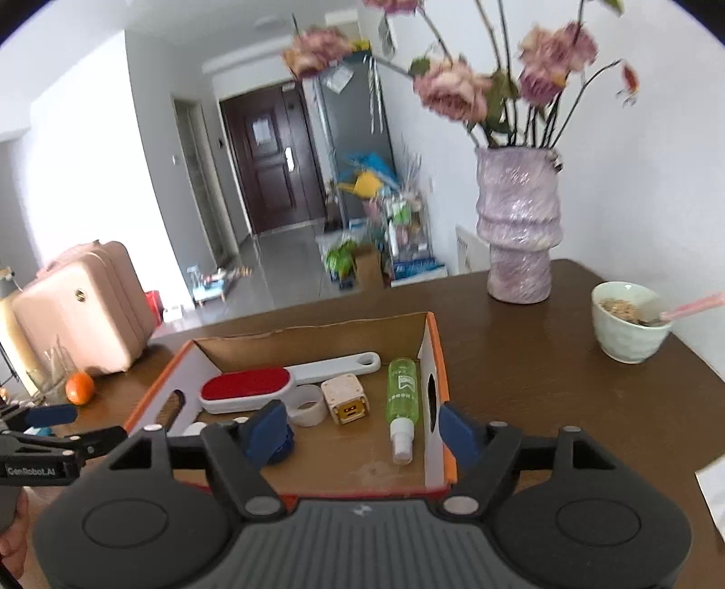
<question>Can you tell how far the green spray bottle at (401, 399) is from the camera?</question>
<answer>Maybe 13 inches.</answer>
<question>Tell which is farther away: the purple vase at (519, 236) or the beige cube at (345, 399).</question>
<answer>I'd go with the purple vase.</answer>
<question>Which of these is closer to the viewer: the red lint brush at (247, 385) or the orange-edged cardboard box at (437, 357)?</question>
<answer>Should be the orange-edged cardboard box.</answer>
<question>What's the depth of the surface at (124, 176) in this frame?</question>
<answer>Somewhere near 82 inches.</answer>
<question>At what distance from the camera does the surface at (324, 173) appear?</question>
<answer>Estimated at 171 inches.</answer>
